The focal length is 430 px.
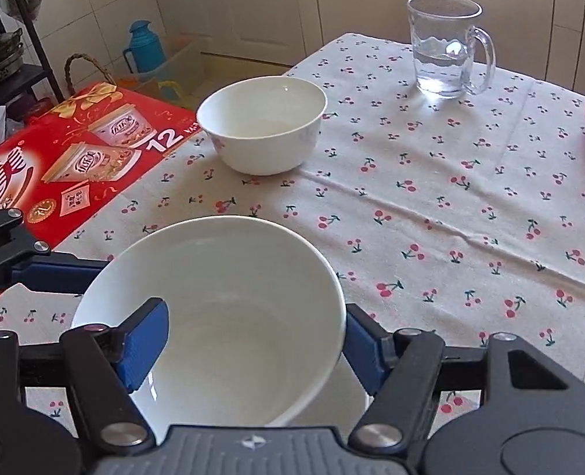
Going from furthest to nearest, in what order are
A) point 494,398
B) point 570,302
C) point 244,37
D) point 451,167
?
point 244,37 → point 451,167 → point 570,302 → point 494,398

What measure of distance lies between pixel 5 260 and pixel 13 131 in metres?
1.00

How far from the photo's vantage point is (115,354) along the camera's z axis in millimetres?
98

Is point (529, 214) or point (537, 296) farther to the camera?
point (529, 214)

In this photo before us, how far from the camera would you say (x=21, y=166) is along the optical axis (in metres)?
0.52

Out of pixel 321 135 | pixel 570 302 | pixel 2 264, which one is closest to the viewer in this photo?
pixel 2 264

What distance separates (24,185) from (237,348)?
46.3cm

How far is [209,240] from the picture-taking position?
17.6cm

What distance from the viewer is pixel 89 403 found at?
64mm

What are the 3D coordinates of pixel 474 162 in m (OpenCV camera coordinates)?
(0.166, -0.065, 0.364)

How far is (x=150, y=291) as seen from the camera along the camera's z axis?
173mm

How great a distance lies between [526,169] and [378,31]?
3.518ft

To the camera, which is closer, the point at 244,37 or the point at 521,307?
the point at 521,307

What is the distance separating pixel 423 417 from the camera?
0.218 ft

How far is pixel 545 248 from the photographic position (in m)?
0.29

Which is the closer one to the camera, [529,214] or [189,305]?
[189,305]

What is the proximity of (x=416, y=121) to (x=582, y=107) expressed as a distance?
8.64 inches

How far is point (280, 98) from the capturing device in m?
0.40

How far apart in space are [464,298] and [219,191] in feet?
0.73

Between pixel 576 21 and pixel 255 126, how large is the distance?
0.99 meters

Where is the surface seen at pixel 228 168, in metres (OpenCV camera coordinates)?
(-0.059, -0.063, 0.391)

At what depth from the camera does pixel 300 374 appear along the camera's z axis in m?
0.15

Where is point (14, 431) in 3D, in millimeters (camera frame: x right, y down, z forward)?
(-40, 30, 50)
